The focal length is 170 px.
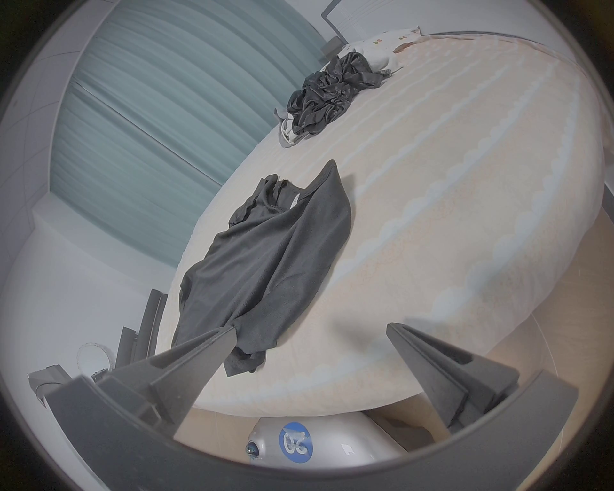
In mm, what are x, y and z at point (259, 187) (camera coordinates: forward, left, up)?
(432, 129, 163)

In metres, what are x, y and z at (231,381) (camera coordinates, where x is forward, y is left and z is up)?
(0.182, 0.107, -0.192)

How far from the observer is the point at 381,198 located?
0.165 metres

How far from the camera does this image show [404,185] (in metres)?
0.151

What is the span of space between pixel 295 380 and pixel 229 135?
1.781 meters

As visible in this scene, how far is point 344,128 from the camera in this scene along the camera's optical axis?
11.86 inches

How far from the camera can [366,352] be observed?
109mm

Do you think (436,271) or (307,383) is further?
(307,383)

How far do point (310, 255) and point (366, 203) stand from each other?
8.7cm

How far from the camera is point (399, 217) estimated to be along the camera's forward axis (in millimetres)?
141

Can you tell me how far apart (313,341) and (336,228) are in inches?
4.58

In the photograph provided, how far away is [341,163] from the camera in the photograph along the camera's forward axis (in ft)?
0.804

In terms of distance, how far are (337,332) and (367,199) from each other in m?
0.141

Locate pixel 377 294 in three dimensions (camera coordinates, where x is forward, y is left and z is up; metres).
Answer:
(0.125, -0.058, -0.039)

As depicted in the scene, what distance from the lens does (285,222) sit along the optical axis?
250mm

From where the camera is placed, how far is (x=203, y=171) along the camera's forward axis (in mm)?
1439

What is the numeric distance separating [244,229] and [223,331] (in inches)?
11.99

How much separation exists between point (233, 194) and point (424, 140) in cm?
75.7

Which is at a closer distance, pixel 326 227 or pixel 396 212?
pixel 396 212

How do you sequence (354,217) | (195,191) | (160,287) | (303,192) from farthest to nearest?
(160,287) → (195,191) → (303,192) → (354,217)

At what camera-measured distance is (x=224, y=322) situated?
0.744 ft

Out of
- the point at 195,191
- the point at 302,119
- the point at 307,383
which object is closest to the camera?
the point at 307,383

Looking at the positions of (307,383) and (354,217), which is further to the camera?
(354,217)
